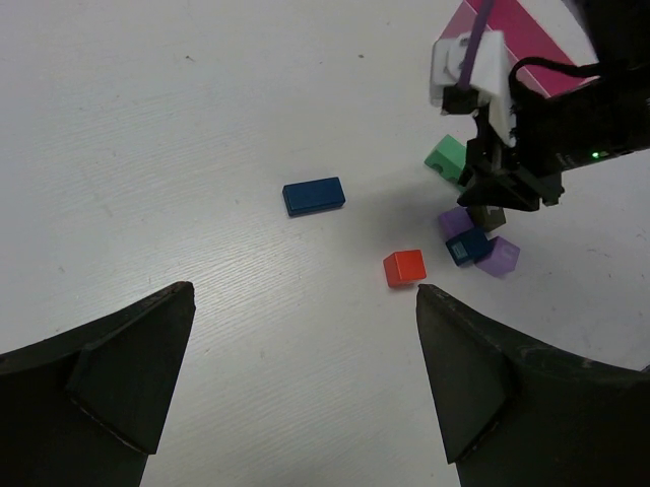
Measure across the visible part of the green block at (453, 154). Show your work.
True size: about 3.8 cm
Opposite edges: (440, 173), (461, 144)
Apparent size = sqrt((461 - 440)^2 + (173 - 144)^2) = 36 px
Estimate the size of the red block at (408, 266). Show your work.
True size: about 3.9 cm
Opposite edges: (385, 271), (424, 264)
Apparent size = sqrt((424 - 385)^2 + (271 - 264)^2) = 40 px
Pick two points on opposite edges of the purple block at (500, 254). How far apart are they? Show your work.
True size: about 3.8 cm
Opposite edges: (490, 273), (508, 242)
Apparent size = sqrt((508 - 490)^2 + (273 - 242)^2) = 36 px
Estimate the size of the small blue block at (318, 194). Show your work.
True size: about 6.1 cm
Opposite edges: (285, 201), (342, 190)
Apparent size = sqrt((342 - 285)^2 + (201 - 190)^2) = 58 px
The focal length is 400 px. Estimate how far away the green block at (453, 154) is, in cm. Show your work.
Distance from the camera = focal length * true size / apparent size = 400 * 3.8 / 36 = 42.2 cm
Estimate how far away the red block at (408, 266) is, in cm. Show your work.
Distance from the camera = focal length * true size / apparent size = 400 * 3.9 / 40 = 39.0 cm
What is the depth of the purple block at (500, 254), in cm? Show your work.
Distance from the camera = focal length * true size / apparent size = 400 * 3.8 / 36 = 42.2 cm
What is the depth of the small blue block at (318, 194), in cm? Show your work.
Distance from the camera = focal length * true size / apparent size = 400 * 6.1 / 58 = 42.1 cm
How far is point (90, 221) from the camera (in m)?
0.363
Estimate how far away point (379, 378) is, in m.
0.380
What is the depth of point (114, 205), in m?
0.372
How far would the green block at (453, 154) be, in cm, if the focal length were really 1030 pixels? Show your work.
Distance from the camera = focal length * true size / apparent size = 1030 * 3.8 / 36 = 108.7 cm
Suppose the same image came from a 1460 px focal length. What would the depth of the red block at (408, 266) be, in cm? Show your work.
Distance from the camera = focal length * true size / apparent size = 1460 * 3.9 / 40 = 142.3 cm
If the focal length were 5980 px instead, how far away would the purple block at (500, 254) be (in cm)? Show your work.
Distance from the camera = focal length * true size / apparent size = 5980 * 3.8 / 36 = 631.2 cm
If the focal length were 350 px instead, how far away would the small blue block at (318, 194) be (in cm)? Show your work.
Distance from the camera = focal length * true size / apparent size = 350 * 6.1 / 58 = 36.8 cm
